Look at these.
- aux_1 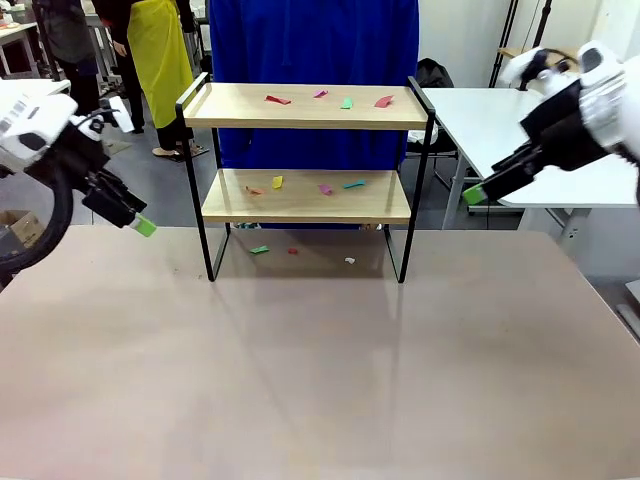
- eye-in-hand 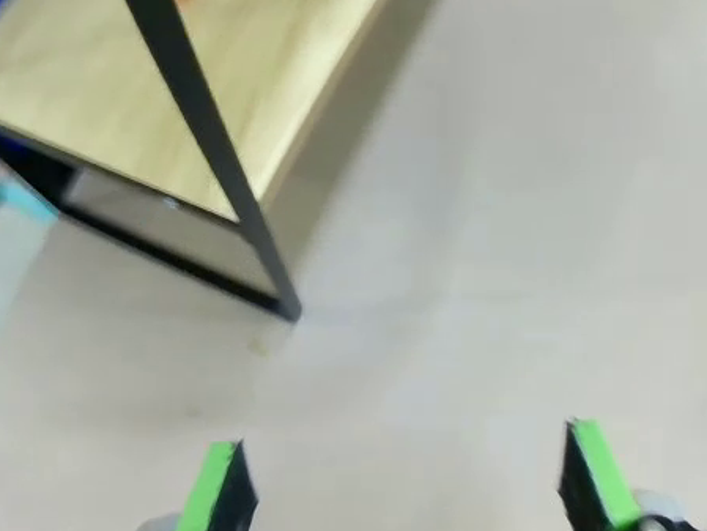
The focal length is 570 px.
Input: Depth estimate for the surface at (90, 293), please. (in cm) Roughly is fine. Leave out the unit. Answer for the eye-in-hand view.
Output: 37
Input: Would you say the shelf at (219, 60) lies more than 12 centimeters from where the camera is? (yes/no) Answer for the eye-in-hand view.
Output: yes
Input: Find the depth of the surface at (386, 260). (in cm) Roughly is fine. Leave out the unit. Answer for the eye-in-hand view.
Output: 38
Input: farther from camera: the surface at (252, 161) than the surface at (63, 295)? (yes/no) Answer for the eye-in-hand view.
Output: no
